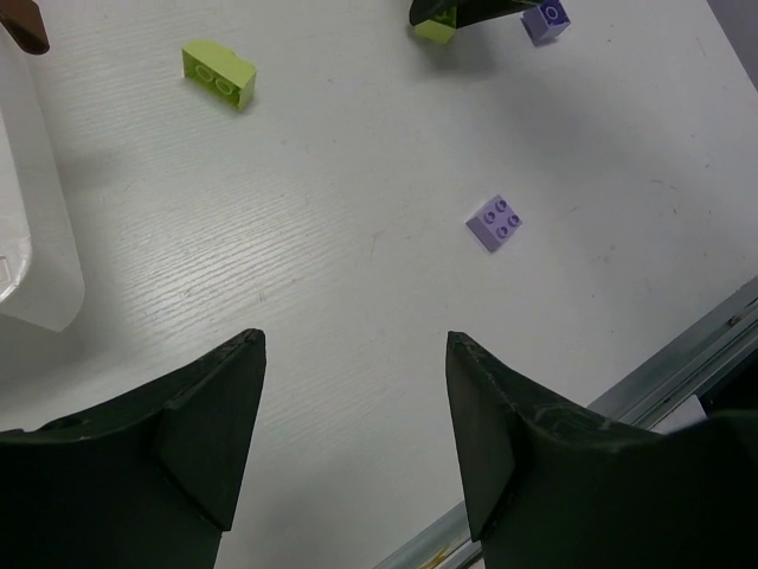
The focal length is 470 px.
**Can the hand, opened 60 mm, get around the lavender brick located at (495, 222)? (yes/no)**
yes

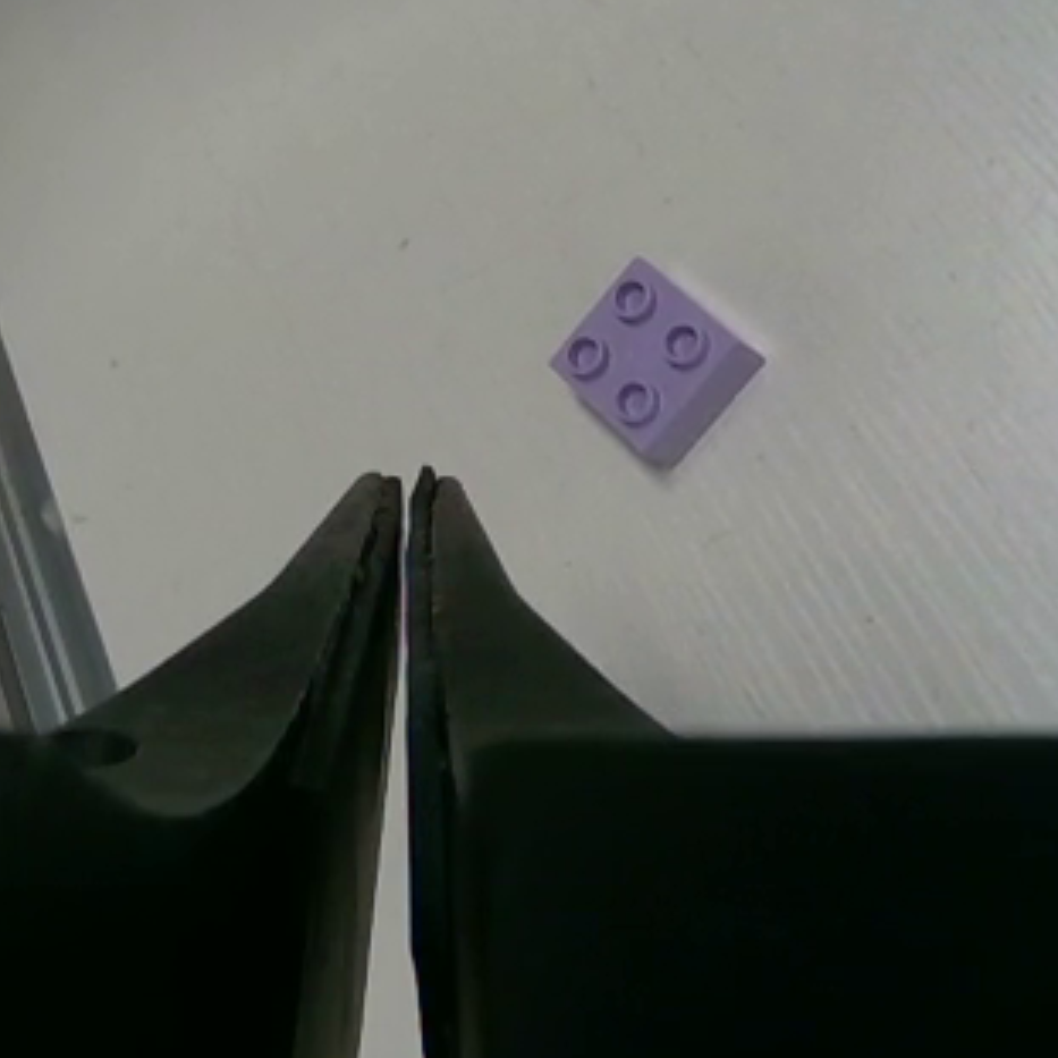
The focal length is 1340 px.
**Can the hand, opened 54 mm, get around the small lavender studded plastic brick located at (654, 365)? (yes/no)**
yes

